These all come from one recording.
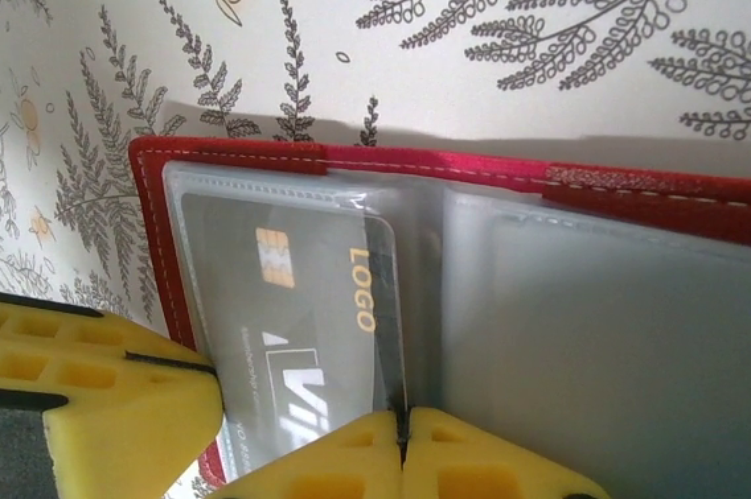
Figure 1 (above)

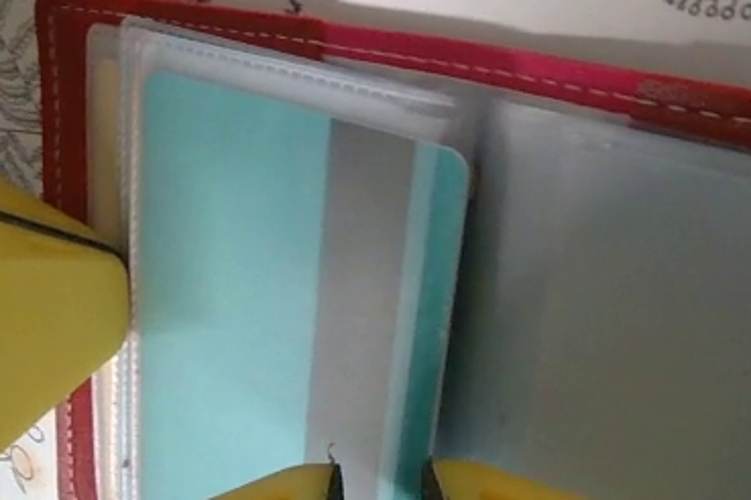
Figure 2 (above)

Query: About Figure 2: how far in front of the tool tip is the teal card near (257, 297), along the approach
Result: Close to 0.026 m.
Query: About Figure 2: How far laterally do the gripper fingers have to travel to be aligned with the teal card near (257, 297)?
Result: Estimate: 0.017 m left.
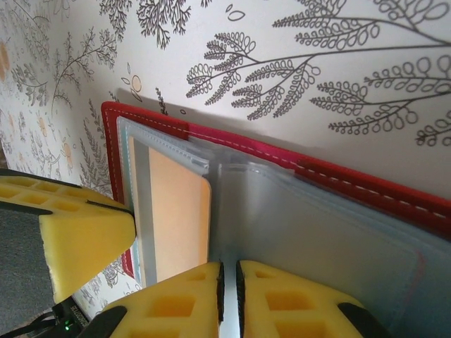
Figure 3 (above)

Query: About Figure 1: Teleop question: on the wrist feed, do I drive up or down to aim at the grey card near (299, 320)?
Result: I'd say up.
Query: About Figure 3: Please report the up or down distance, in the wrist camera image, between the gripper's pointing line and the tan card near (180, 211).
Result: It's 0.016 m up.
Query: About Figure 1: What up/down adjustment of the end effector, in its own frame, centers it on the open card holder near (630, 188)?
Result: It's 0.049 m up.
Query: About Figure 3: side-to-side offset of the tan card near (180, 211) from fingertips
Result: Roughly 0.018 m left.
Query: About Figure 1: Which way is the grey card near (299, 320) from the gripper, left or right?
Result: Looks like left.
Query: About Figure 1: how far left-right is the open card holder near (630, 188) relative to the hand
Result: My estimate is 0.029 m right.
